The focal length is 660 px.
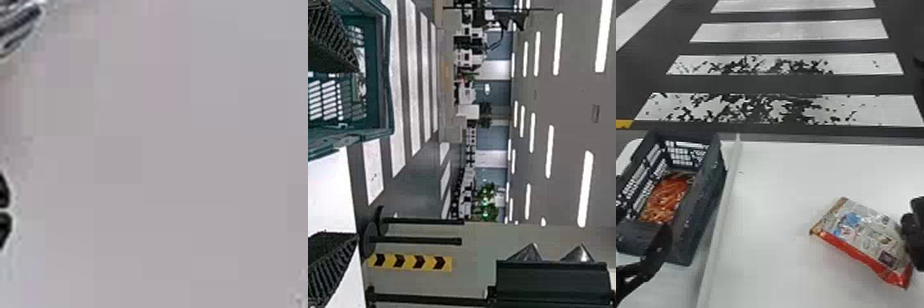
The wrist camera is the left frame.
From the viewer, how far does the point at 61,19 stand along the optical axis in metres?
0.24

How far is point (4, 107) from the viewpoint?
0.23 metres

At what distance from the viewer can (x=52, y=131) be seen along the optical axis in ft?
0.80

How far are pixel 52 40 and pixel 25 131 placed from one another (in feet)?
0.11

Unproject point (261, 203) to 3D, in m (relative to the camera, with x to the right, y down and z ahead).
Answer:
(0.056, 0.026, 0.338)

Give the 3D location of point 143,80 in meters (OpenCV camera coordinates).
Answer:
(-0.004, -0.029, 0.266)

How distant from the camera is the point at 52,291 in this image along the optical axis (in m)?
0.26

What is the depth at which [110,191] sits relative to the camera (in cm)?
26.8

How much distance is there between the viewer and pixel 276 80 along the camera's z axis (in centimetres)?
32.4

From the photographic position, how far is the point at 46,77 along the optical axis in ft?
0.77

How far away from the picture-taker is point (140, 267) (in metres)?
0.29

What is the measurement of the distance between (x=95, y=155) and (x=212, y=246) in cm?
9.2

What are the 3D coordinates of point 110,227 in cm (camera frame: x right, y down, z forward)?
(-1.8, 3.1, 27.2)

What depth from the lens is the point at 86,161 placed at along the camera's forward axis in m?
0.26
